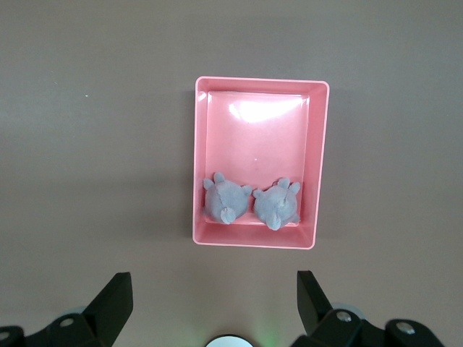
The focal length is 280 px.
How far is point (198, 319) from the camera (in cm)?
69.1
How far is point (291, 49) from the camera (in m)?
0.58
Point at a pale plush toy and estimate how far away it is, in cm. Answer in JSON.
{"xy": [227, 199], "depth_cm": 58.0}
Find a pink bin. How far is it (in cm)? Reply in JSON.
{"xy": [259, 128], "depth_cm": 61.3}
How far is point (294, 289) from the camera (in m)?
0.67
